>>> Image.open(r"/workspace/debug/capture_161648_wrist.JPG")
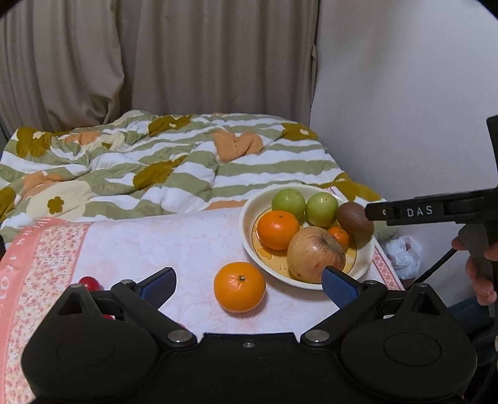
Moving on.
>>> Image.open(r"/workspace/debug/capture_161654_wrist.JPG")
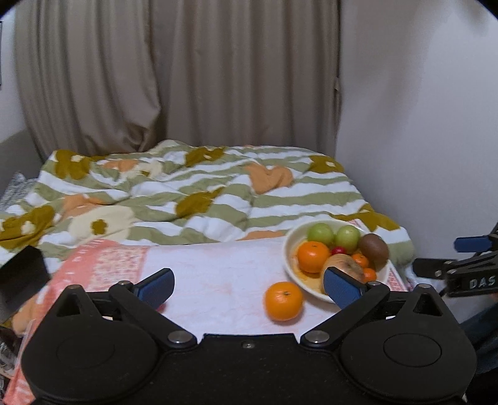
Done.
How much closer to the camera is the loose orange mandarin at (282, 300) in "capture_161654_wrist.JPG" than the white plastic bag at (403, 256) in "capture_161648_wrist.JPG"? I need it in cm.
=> 37.3
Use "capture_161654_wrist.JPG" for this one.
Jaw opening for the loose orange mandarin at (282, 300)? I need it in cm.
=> 5.8
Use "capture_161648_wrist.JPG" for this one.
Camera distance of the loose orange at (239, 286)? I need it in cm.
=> 23.8
